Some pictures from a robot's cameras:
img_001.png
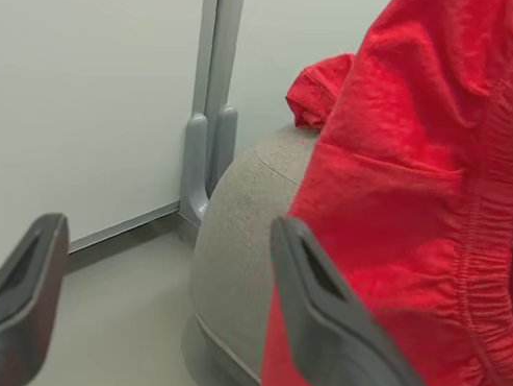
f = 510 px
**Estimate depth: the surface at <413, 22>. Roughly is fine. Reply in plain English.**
Somewhere near 219 mm.

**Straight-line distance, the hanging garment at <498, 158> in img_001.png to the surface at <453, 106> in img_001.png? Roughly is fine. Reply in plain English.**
About 26 mm.

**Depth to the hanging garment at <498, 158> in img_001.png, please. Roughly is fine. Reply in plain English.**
Its depth is about 198 mm.

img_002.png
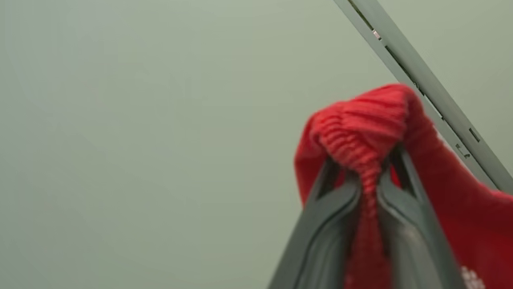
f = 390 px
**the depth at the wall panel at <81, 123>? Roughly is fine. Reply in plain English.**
547 mm, roughly.

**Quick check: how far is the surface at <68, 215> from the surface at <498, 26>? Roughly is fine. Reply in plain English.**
About 920 mm, straight-line.

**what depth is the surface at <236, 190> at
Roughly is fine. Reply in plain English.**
I'd estimate 582 mm.

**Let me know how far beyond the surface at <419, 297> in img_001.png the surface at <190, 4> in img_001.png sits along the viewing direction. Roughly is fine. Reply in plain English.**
The gap is 481 mm.

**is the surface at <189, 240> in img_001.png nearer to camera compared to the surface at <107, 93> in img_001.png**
No

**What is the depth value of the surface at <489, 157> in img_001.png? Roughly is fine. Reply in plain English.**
Somewhere near 200 mm.

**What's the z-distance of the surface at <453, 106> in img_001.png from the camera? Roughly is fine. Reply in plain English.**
Maybe 208 mm.

